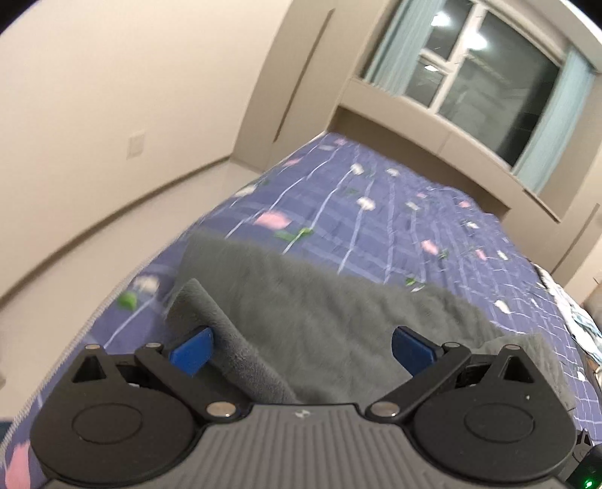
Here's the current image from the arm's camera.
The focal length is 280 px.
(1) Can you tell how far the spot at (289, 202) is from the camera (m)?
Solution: 0.427 metres
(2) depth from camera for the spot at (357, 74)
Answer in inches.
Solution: 62.9 inches
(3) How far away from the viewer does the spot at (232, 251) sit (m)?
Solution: 0.224 metres
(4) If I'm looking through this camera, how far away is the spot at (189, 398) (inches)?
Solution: 2.4 inches
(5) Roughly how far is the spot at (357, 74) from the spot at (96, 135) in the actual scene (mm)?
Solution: 1657 millimetres
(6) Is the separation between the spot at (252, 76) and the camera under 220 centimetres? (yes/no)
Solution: yes
